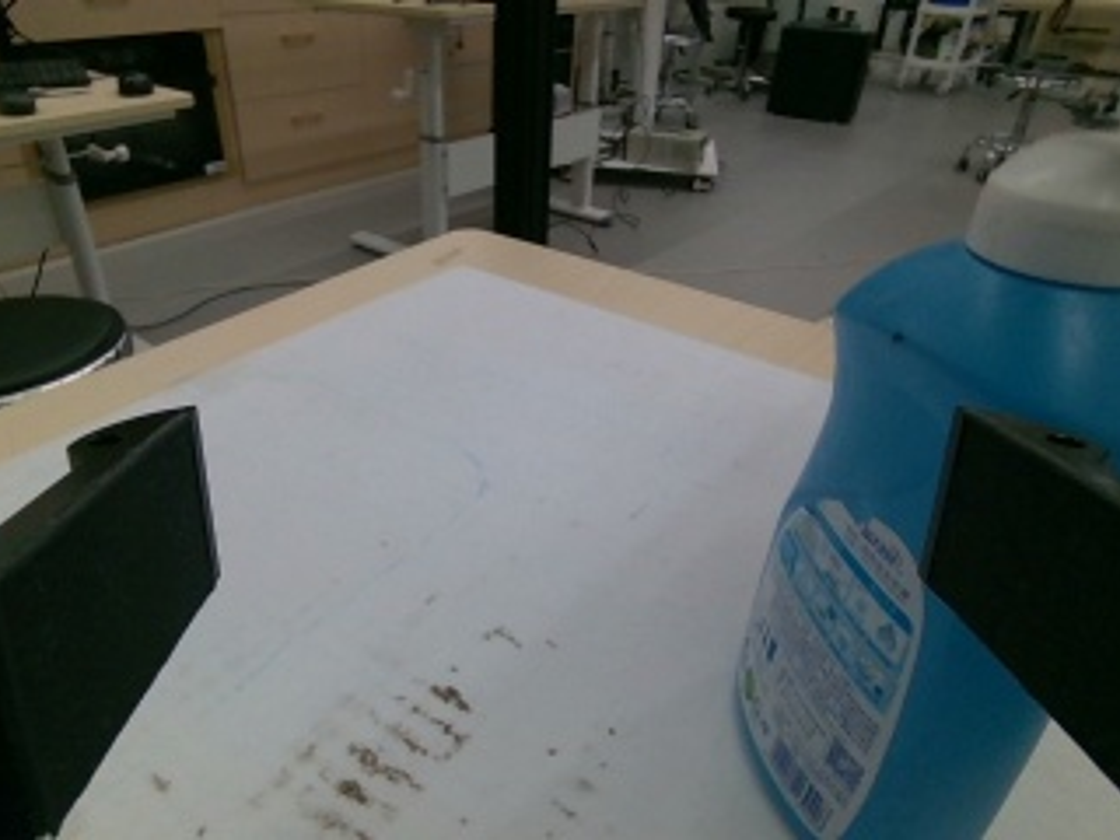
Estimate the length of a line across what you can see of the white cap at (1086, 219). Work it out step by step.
True span ≈ 2.8 cm
Opposite edges: (1086, 134), (1086, 285)
Span in the image = 285 - 134 = 151 px
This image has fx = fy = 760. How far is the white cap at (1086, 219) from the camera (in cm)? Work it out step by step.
Distance = focal length * true span / span in the image = 760 * 2.8 / 151 = 14.1 cm
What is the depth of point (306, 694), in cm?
26.7
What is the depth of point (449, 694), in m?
0.269
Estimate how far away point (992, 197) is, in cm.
15.0
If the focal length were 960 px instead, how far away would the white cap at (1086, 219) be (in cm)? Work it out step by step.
Distance = focal length * true span / span in the image = 960 * 2.8 / 151 = 17.8 cm
